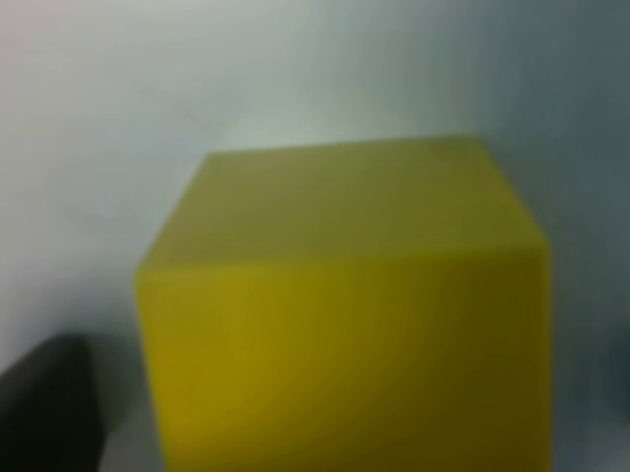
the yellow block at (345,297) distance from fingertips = 4.3 centimeters.
